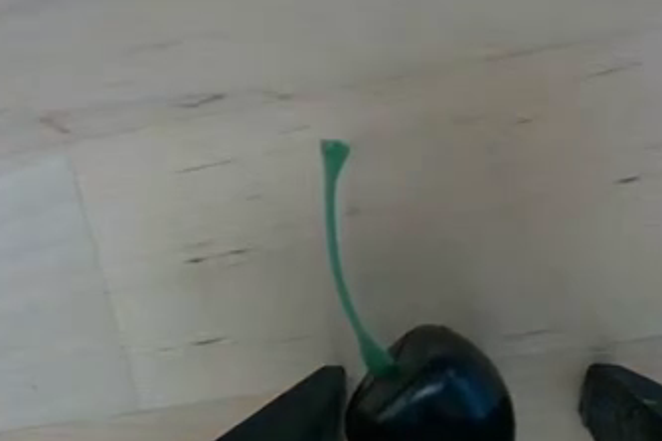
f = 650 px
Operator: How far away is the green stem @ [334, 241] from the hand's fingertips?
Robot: 34 mm.
